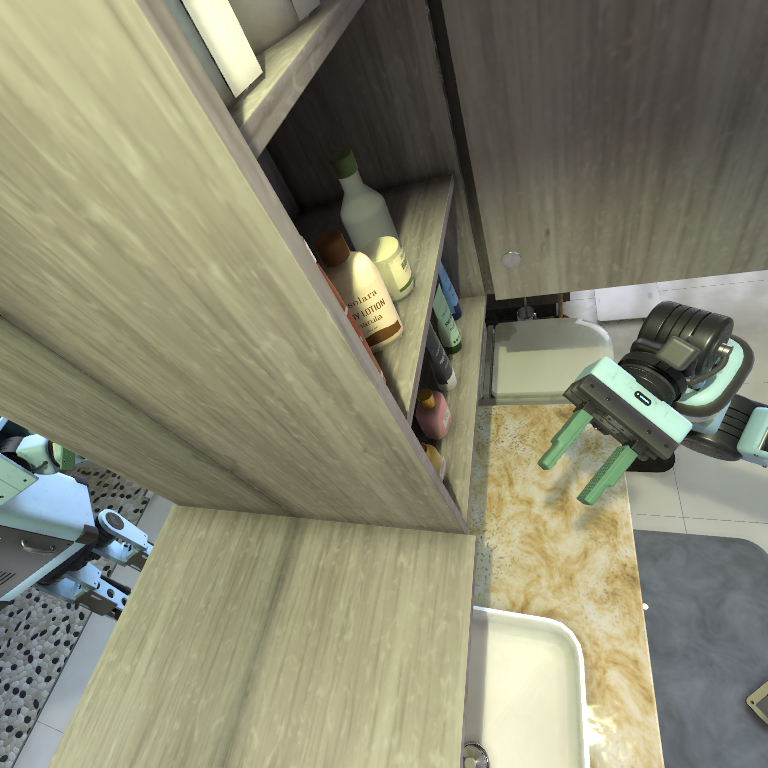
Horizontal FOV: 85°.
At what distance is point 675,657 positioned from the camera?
135.6 centimetres

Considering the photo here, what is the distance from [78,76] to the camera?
16.4cm

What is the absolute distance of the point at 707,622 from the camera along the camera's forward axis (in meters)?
1.379

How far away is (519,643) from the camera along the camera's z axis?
86.7cm

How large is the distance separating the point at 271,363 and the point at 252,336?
3.1cm

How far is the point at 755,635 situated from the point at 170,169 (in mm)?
1934

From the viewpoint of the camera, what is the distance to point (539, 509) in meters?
1.028

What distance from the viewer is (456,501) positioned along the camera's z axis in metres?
0.619

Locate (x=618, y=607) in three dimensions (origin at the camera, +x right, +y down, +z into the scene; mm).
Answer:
(489, 466, 864)

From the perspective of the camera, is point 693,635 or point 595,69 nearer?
point 595,69

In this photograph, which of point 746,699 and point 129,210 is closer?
point 129,210

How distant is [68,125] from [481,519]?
1.065 m

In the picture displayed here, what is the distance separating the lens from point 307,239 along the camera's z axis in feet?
2.264

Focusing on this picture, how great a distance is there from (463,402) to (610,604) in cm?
57.0

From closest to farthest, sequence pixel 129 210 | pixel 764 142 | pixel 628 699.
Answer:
pixel 129 210 → pixel 764 142 → pixel 628 699

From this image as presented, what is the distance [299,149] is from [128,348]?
1.608 feet

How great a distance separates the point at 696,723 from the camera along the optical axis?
1256 mm

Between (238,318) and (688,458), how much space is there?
6.501ft

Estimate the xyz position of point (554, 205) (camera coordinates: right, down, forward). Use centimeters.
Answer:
(27.2, -28.5, 66.2)

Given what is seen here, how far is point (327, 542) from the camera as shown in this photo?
2.129 ft

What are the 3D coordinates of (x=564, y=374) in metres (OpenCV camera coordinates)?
(0.669, -0.035, 1.538)

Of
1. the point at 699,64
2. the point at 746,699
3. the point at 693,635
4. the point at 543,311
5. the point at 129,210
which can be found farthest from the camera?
the point at 543,311

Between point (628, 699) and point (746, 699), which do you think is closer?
point (628, 699)
